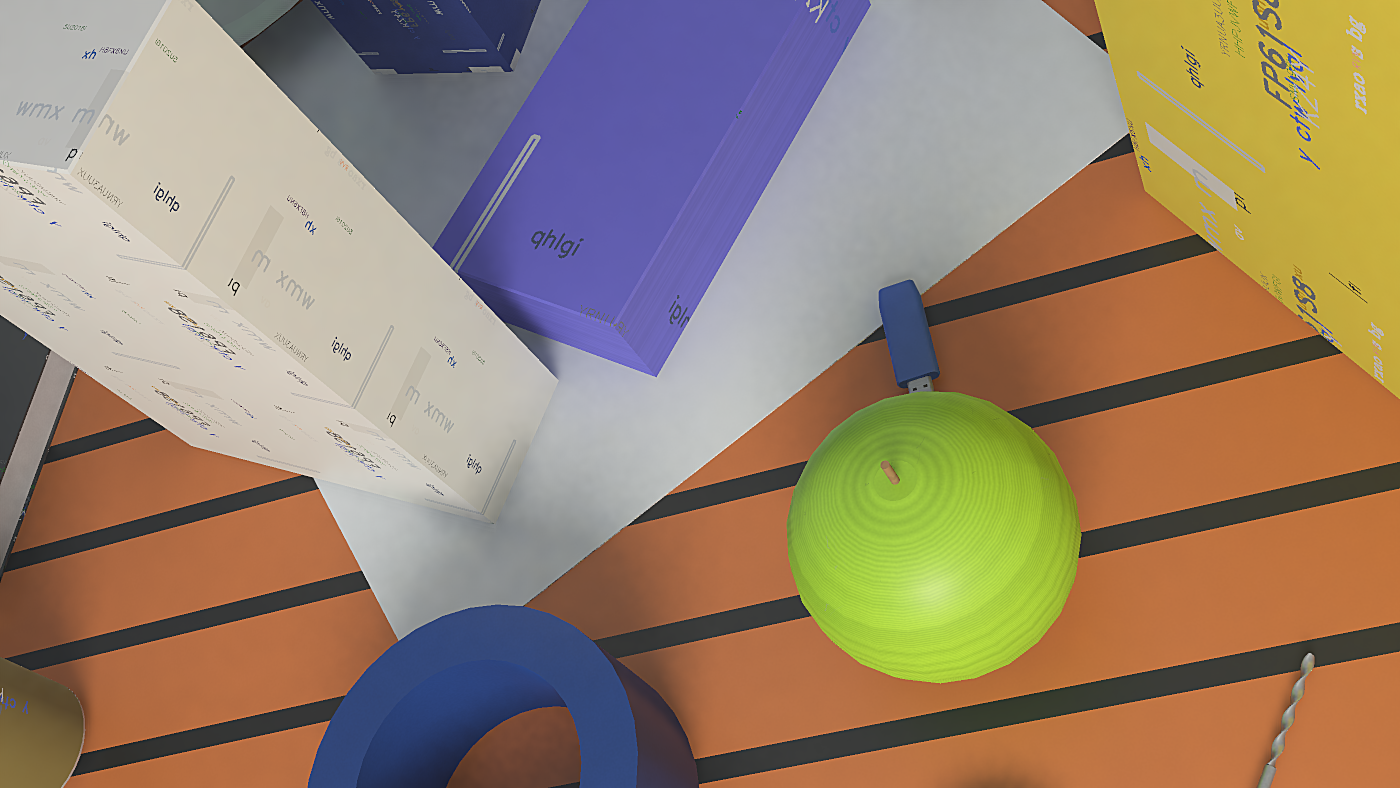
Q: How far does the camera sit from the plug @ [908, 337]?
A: Close to 54.1 cm.
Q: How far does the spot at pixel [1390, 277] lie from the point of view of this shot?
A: Roughly 42.0 cm.
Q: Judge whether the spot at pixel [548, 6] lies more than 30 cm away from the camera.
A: yes
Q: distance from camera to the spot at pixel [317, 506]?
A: I'd say 61.3 cm.
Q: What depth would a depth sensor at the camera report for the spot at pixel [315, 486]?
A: I'd say 61.8 cm.
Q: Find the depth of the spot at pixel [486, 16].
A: The camera is 66.0 cm from the spot at pixel [486, 16].
